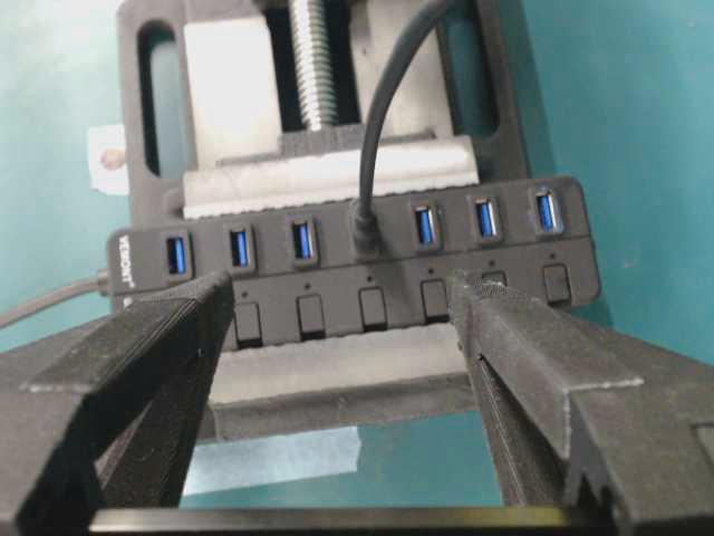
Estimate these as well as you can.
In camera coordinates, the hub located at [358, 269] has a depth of 9.5 inches.
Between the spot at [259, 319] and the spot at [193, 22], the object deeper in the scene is the spot at [193, 22].
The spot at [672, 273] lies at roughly 11.8 inches from the camera.
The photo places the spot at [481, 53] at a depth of 12.4 inches.
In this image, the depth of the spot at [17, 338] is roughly 11.5 inches.
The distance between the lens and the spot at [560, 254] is 9.6 inches.
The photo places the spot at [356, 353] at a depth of 9.3 inches.
